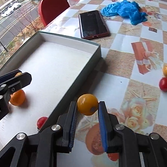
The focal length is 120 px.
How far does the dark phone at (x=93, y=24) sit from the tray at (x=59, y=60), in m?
About 0.151 m.
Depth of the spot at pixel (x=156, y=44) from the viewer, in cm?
23.0 cm or so.
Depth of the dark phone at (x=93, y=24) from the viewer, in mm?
Estimated at 309 mm.
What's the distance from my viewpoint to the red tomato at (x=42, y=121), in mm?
About 162 mm from the camera.
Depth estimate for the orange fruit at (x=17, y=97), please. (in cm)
It's 19.7 cm away.
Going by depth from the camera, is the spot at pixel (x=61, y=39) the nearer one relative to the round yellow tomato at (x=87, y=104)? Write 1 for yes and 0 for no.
0
